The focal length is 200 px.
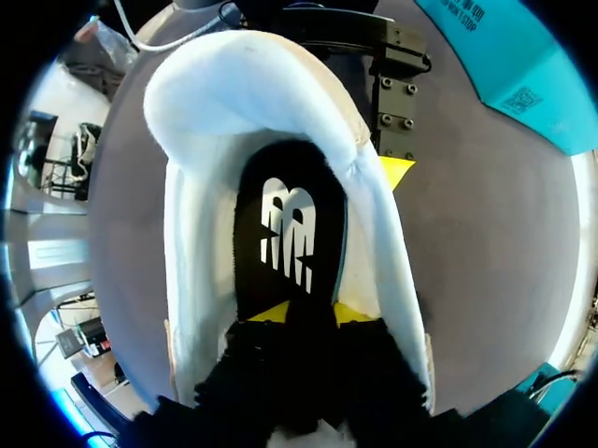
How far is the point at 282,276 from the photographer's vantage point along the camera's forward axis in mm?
102

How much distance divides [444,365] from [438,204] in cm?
15.4

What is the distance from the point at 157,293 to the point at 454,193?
0.300m

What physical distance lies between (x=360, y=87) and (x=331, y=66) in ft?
0.121

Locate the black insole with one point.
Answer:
(291, 233)

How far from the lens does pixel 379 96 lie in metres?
0.076

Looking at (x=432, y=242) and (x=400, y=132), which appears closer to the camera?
(x=400, y=132)

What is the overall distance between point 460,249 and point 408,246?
48 millimetres

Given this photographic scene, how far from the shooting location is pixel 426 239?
0.417ft

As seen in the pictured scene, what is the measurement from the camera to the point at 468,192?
0.122 m

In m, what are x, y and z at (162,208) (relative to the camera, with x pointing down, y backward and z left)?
(-0.021, -0.154, 0.150)

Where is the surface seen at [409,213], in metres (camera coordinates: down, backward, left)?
(-0.012, -0.129, -0.070)

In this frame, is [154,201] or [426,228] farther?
[154,201]

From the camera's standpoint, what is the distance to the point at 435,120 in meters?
0.124

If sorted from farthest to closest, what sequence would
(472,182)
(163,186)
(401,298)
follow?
(163,186) → (472,182) → (401,298)

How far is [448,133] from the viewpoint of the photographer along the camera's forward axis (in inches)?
4.83

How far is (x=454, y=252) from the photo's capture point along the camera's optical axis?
0.407ft

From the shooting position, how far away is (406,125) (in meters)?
0.078
